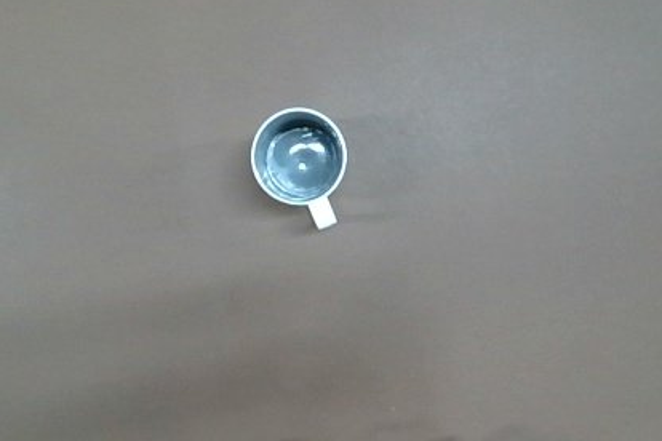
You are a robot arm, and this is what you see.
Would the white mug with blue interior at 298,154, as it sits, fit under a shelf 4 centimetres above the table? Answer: no
